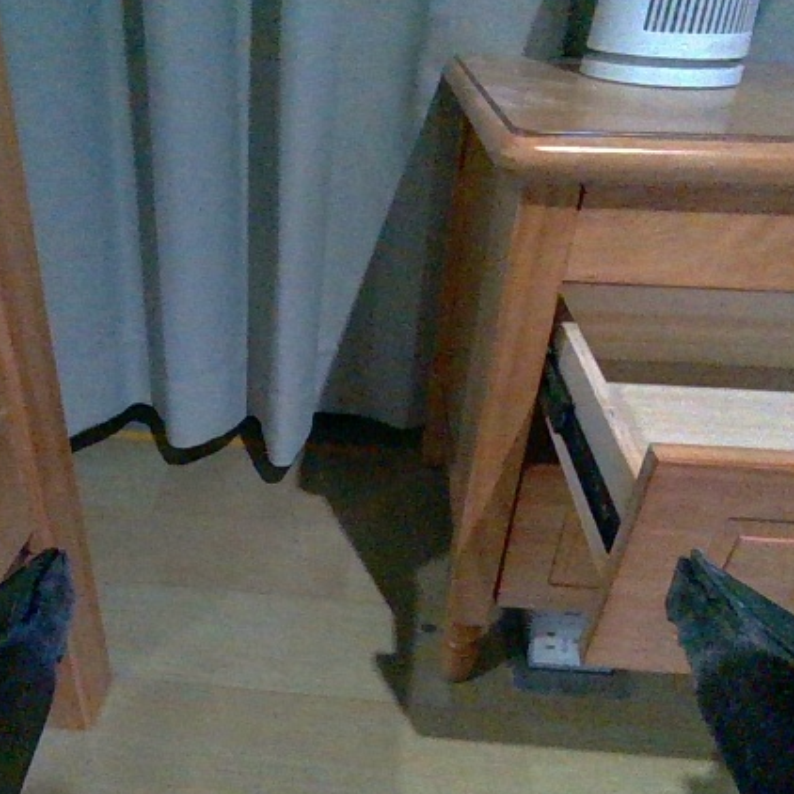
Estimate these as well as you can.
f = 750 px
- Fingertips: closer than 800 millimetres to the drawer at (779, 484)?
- Yes
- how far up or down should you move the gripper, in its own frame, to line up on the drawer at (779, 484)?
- 124 millimetres down
